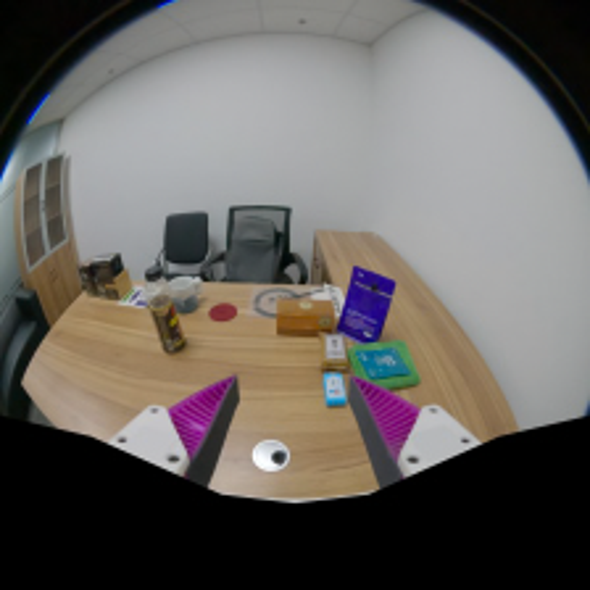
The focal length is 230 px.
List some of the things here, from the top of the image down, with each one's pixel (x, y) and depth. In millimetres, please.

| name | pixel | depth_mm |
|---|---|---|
| black office chair | [256, 235] | 1362 |
| black office chair | [185, 238] | 1559 |
| brown small box | [122, 283] | 701 |
| purple package | [370, 296] | 579 |
| brown bottle | [161, 309] | 463 |
| red round coaster | [222, 312] | 697 |
| brown small box | [293, 317] | 597 |
| brown small box | [333, 348] | 550 |
| green packet | [414, 377] | 478 |
| blue and white box | [335, 393] | 448 |

